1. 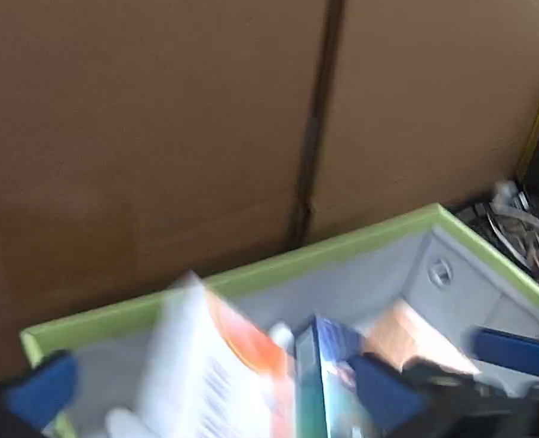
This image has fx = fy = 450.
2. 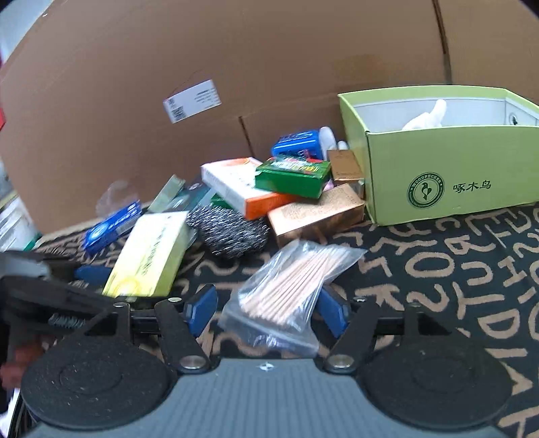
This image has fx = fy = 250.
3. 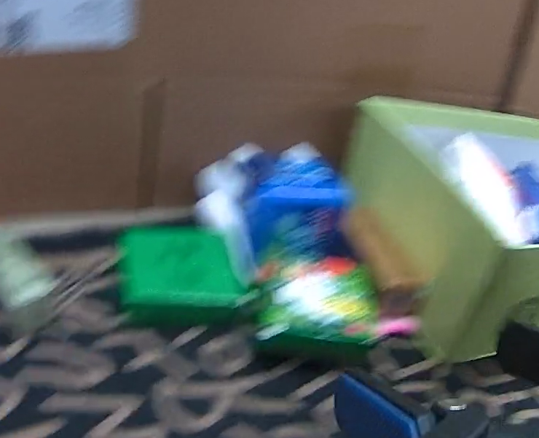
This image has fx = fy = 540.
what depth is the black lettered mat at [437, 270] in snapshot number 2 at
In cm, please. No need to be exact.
15 cm or so.
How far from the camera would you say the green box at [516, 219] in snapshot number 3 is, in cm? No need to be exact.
The depth is 35 cm.
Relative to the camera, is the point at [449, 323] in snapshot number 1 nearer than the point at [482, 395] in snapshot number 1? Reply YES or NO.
NO.
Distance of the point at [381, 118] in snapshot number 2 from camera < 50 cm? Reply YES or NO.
YES.
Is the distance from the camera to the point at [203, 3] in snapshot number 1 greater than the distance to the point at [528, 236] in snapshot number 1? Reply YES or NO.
NO.
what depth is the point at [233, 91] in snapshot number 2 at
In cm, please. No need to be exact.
I'd say 31 cm.
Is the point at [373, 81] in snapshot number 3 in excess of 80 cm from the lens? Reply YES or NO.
NO.
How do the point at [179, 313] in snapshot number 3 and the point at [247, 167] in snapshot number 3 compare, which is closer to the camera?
The nearer one is the point at [179, 313] in snapshot number 3.
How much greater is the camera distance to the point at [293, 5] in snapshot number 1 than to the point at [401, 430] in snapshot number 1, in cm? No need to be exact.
15 cm, approximately.
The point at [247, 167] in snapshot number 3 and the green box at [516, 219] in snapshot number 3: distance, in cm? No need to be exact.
Looks like 19 cm.
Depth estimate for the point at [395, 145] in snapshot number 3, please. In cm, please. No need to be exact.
That's 34 cm.
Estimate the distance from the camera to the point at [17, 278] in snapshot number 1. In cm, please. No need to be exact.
19 cm or so.
